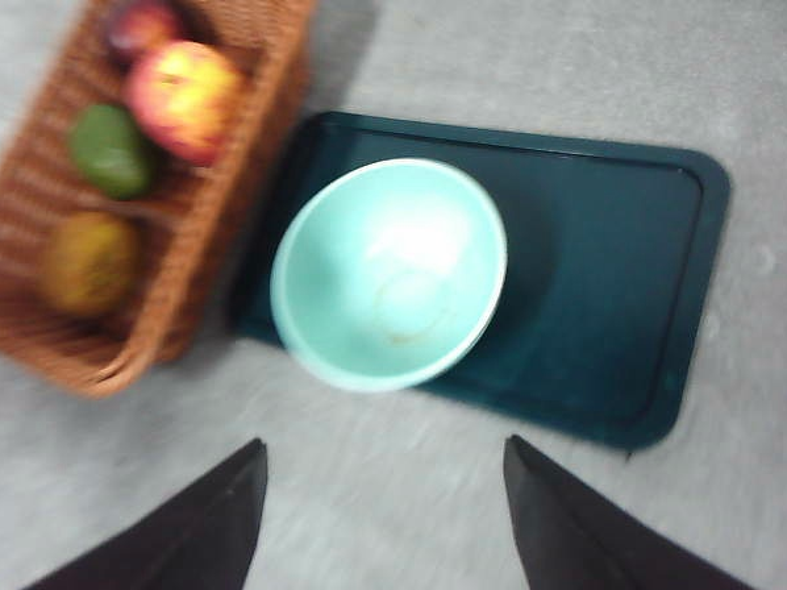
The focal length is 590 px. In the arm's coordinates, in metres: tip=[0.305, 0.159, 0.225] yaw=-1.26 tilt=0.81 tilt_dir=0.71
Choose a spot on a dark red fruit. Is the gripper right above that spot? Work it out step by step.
Dark red fruit: at (142, 25)
Spot straight below the gripper: (529, 508)
Offset right in the image ≈ -0.220 m
Offset up in the image ≈ 0.305 m
Image right, in the arm's axes = (cos(yaw), sin(yaw)) = (cos(-1.26), sin(-1.26)) = (0.306, -0.952)
Image up, in the arm's axes = (-sin(yaw), cos(yaw)) = (0.952, 0.306)
Move = offset right × image right + offset up × image up = -0.220 × (0.306, -0.952) + 0.305 × (0.952, 0.306) = (0.223, 0.303) m
Goal = tip + move = (0.305, 0.159) + (0.223, 0.303) = (0.528, 0.462) m
Length of the move = √(0.223² + 0.303²) = 0.376 m
Lined up (within 0.02 m)? 0.376 ≥ 0.02, so no
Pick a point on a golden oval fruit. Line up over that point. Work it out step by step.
Golden oval fruit: at (90, 264)
Spot straight below the gripper: (529, 508)
Offset right in the image ≈ -0.245 m
Offset up in the image ≈ 0.141 m
Image right, in the arm's axes = (cos(yaw), sin(yaw)) = (cos(-1.26), sin(-1.26)) = (0.306, -0.952)
Image up, in the arm's axes = (-sin(yaw), cos(yaw)) = (0.952, 0.306)
Move = offset right × image right + offset up × image up = -0.245 × (0.306, -0.952) + 0.141 × (0.952, 0.306) = (0.059, 0.276) m
Goal = tip + move = (0.305, 0.159) + (0.059, 0.276) = (0.364, 0.435) m
Length of the move = √(0.059² + 0.276²) = 0.282 m
Lined up before moving (within 0.02 m)? 0.282 ≥ 0.02, so no
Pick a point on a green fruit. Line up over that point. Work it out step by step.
Green fruit: at (112, 150)
Spot straight below the gripper: (529, 508)
Offset right in the image ≈ -0.234 m
Offset up in the image ≈ 0.214 m
Image right, in the arm's axes = (cos(yaw), sin(yaw)) = (cos(-1.26), sin(-1.26)) = (0.306, -0.952)
Image up, in the arm's axes = (-sin(yaw), cos(yaw)) = (0.952, 0.306)
Move = offset right × image right + offset up × image up = -0.234 × (0.306, -0.952) + 0.214 × (0.952, 0.306) = (0.132, 0.288) m
Goal = tip + move = (0.305, 0.159) + (0.132, 0.288) = (0.437, 0.447) m
Length of the move = √(0.132² + 0.288²) = 0.317 m
Lined up before moving (within 0.02 m)? 0.317 ≥ 0.02, so no
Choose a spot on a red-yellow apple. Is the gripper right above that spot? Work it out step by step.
Red-yellow apple: at (182, 96)
Spot straight below the gripper: (529, 508)
Offset right in the image ≈ -0.172 m
Offset up in the image ≈ 0.229 m
Image right, in the arm's axes = (cos(yaw), sin(yaw)) = (cos(-1.26), sin(-1.26)) = (0.306, -0.952)
Image up, in the arm's axes = (-sin(yaw), cos(yaw)) = (0.952, 0.306)
Move = offset right × image right + offset up × image up = -0.172 × (0.306, -0.952) + 0.229 × (0.952, 0.306) = (0.165, 0.234) m
Goal = tip + move = (0.305, 0.159) + (0.165, 0.234) = (0.470, 0.393) m
Length of the move = √(0.165² + 0.234²) = 0.286 m
Lined up (within 0.02 m)? 0.286 ≥ 0.02, so no
